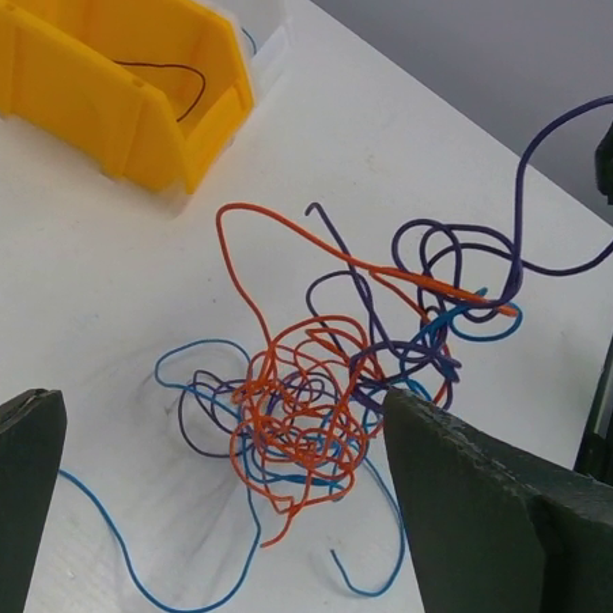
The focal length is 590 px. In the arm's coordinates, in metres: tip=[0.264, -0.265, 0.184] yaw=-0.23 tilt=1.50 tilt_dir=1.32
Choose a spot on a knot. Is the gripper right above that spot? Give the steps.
Knot: at (322, 393)
Going straight down, the gripper lands at: (102, 561)
Offset right in the image ~ 0.119 m
Offset up in the image ~ 0.106 m
Image right, in the arm's axes = (cos(yaw), sin(yaw)) = (cos(-0.23), sin(-0.23)) = (0.974, -0.228)
Image up, in the arm's axes = (-sin(yaw), cos(yaw)) = (0.228, 0.974)
Move = offset right * image right + offset up * image up = 0.119 * (0.974, -0.228) + 0.106 * (0.228, 0.974) = (0.140, 0.076) m
New position = tip + move = (0.264, -0.265) + (0.140, 0.076) = (0.404, -0.189) m
Length of the move = sqrt(0.140**2 + 0.076**2) = 0.159 m
Lined up (within 0.02 m)? 0.159 >= 0.02, so no
